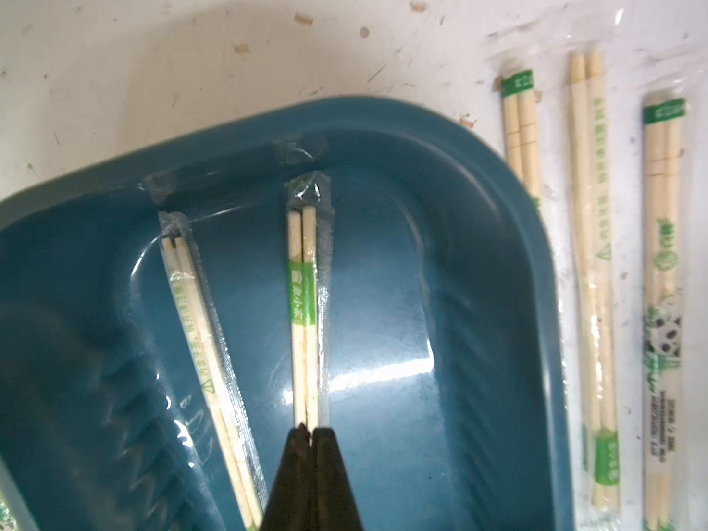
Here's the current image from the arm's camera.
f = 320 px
nearer the camera, the surface at <354, 427> or the surface at <533, 37> = surface at <533, 37>
measured distance the surface at <583, 313> to the surface at <533, 37> (cm) = 10.7
depth of the surface at <583, 313> (cm) = 15.4
